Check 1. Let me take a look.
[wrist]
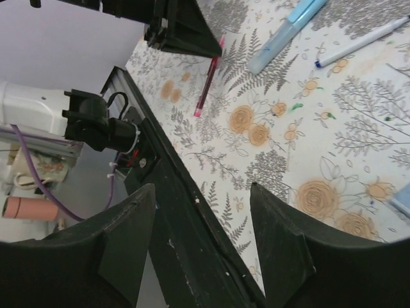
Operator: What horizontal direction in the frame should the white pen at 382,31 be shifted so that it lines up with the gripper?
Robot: Left
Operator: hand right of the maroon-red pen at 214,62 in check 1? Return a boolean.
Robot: False
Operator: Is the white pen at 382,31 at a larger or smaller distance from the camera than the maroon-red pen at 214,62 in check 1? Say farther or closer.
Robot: Closer
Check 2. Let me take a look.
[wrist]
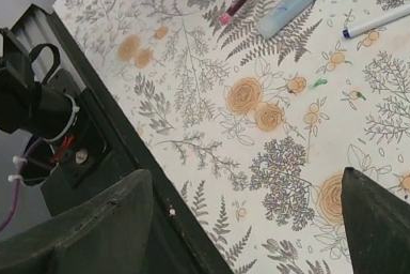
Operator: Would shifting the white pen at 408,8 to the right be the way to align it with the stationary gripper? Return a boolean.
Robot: False
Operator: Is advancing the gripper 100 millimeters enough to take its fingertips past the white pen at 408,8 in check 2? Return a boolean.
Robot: False
